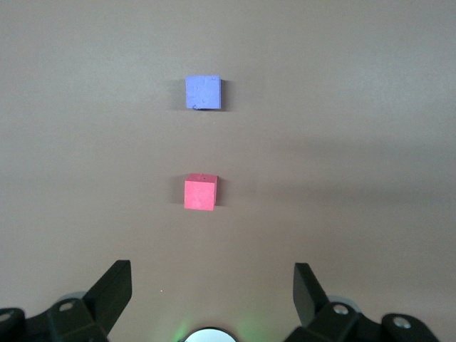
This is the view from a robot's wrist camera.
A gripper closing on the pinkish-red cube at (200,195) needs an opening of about 63 millimetres.
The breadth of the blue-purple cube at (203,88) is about 63 millimetres.
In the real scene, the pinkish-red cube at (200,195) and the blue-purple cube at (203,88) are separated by 206 millimetres, point to point.
